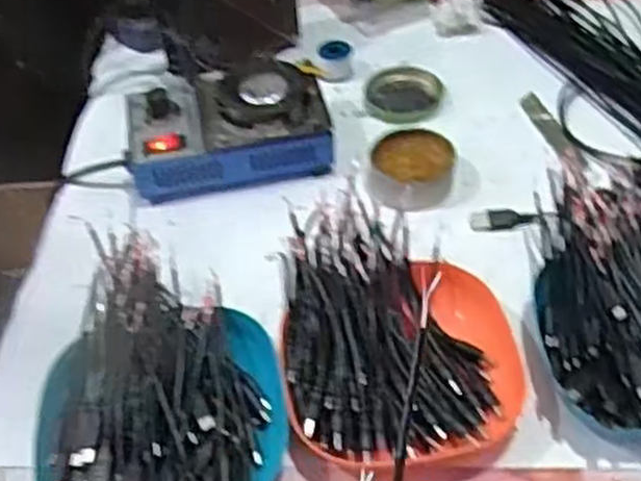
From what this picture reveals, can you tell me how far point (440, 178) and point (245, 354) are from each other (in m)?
0.205

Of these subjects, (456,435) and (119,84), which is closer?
(456,435)

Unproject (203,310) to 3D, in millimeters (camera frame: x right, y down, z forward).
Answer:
(-72, 43, 512)

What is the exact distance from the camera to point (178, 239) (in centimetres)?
59.5

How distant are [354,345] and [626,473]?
17.1cm

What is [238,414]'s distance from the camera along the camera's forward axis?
0.480 metres

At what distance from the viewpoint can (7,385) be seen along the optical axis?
1.761 ft

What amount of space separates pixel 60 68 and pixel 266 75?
1.069 feet

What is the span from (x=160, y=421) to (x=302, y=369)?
8.5 centimetres

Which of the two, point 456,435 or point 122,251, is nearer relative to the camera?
point 456,435

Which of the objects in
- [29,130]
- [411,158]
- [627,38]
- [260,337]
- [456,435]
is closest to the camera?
[456,435]

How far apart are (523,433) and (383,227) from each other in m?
0.155

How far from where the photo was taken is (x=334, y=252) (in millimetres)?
522

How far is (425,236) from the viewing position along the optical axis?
570mm

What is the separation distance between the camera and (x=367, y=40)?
755 mm

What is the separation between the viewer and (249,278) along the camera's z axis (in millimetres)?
558

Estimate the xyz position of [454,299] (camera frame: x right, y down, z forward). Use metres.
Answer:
(0.088, 0.039, 0.541)

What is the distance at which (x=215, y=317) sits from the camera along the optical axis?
51.3 centimetres

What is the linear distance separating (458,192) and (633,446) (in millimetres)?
228

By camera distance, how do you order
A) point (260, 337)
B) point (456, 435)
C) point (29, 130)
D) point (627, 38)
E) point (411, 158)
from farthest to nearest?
point (29, 130) → point (627, 38) → point (411, 158) → point (260, 337) → point (456, 435)

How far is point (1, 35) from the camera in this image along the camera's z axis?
33.40 inches

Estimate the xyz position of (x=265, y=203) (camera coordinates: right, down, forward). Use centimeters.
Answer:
(-4.1, -2.8, 62.3)

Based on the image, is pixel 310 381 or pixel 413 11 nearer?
pixel 310 381
